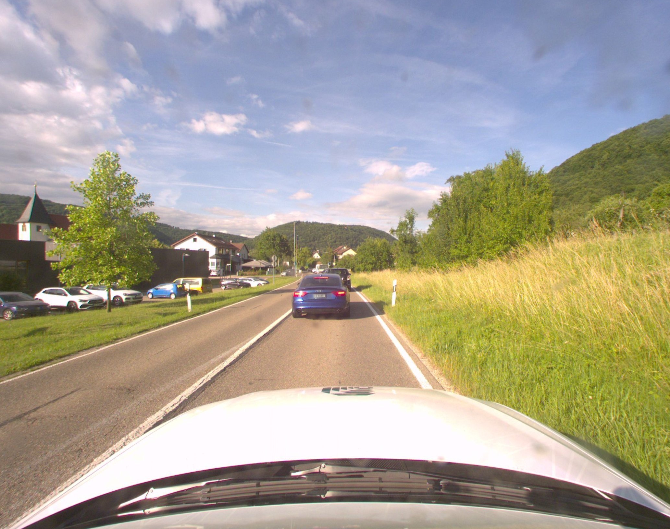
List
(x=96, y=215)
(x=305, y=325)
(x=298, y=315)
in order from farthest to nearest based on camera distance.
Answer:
(x=96, y=215), (x=298, y=315), (x=305, y=325)

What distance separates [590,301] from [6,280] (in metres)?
37.7

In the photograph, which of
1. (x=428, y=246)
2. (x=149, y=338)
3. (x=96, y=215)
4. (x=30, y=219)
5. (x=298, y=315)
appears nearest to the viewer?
(x=149, y=338)

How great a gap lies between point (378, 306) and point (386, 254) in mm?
53405

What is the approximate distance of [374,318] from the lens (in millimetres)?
9479

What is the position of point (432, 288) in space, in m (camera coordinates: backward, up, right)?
(-13.39, -1.01, 4.22)

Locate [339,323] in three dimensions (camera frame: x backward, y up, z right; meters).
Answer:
(-8.69, -1.62, 0.13)

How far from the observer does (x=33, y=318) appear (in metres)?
18.2

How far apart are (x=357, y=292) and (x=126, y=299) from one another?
59.2 ft

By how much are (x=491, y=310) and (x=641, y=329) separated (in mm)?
3495

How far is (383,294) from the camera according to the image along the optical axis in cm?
1532

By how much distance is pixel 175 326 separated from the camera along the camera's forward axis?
8.71m

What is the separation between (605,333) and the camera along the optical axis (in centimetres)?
415

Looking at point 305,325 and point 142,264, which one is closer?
point 305,325

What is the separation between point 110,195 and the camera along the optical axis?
16491mm

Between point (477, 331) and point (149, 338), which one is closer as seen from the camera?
point (477, 331)

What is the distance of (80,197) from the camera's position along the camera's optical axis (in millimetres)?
15080

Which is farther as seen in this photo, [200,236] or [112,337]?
[200,236]

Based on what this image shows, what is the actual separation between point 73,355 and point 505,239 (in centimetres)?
1355

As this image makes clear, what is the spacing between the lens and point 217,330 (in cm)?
808

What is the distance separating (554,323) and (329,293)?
5515mm

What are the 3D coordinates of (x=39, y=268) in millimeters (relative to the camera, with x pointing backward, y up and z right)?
(-30638, -337, -27885)

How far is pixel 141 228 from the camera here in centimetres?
1579
